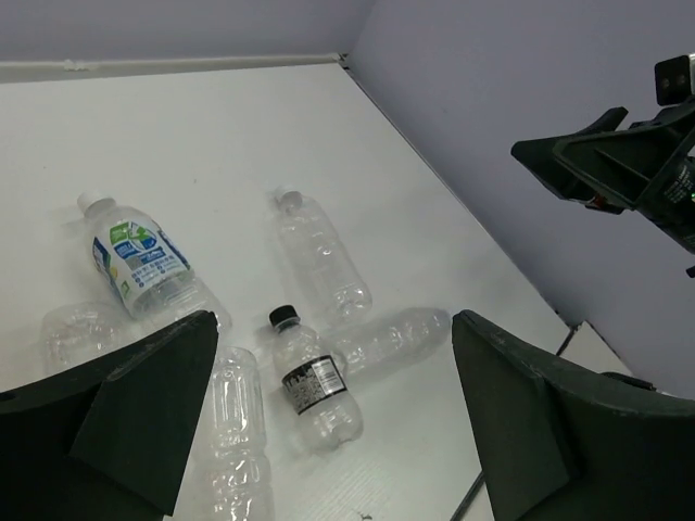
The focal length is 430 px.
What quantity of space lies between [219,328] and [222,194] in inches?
7.33

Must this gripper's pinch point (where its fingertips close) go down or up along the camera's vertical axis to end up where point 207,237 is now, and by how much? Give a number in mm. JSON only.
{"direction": "up", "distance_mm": 51}

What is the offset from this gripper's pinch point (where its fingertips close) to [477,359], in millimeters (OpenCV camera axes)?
(41, 9, -33)

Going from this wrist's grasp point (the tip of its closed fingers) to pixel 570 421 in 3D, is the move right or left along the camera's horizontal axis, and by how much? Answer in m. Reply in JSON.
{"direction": "right", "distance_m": 0.041}

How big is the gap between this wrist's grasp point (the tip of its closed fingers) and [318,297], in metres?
0.380

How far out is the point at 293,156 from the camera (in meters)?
0.649

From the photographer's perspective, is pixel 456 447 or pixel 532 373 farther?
pixel 456 447

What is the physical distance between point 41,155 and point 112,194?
0.263 ft

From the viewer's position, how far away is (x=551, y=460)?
0.242 ft

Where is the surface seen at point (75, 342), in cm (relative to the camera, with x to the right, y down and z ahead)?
(-24.6, 6.8, 37.6)

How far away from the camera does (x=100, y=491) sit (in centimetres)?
8.1

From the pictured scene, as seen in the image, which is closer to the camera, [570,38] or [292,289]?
[292,289]

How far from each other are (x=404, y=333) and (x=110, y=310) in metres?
0.318

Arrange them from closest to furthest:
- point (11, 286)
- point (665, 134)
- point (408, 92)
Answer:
point (665, 134)
point (11, 286)
point (408, 92)

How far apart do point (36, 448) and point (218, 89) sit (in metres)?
0.677

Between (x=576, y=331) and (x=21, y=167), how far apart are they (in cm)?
84.3

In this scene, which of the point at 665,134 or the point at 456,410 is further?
the point at 456,410

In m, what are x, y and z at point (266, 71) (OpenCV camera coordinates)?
(-0.146, -0.341, 0.736)

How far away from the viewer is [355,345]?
0.475 meters

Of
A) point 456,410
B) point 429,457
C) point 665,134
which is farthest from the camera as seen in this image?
point 456,410

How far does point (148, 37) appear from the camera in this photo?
23.97 inches

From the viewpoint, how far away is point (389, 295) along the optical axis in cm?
59.3

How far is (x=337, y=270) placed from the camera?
20.71 inches

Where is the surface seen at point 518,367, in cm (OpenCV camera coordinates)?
(3.5, 2.1, 8.8)

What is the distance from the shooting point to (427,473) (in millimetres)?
477

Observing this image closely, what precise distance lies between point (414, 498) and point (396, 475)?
29mm

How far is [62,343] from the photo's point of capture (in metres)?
0.371
